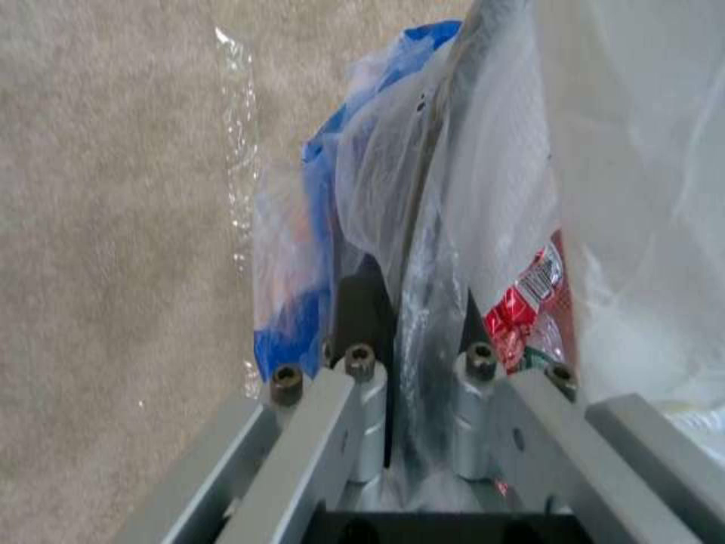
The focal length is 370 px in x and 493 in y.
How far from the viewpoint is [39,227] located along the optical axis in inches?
15.47

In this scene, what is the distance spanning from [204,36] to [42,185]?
224mm

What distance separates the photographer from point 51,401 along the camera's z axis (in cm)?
38.5

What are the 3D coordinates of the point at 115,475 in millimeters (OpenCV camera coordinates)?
(-269, 168, 404)

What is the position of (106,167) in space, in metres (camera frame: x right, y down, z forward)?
(-0.291, -0.089, 0.420)

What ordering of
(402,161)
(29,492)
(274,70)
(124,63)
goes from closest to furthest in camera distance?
1. (402,161)
2. (29,492)
3. (124,63)
4. (274,70)

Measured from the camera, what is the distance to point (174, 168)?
447 millimetres

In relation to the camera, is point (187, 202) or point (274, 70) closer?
point (187, 202)

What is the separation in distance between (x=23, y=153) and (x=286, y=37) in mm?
321

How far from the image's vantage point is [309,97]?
522mm

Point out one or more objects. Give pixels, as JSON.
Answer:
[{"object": "red wrapper", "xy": [524, 303]}]

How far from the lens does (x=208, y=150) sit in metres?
0.46

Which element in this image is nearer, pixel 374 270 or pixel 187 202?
pixel 374 270

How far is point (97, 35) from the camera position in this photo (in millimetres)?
425

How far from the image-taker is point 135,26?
442mm

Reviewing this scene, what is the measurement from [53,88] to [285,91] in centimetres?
25.9

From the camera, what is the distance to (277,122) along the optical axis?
50.2cm

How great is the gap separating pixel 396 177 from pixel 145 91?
435 millimetres
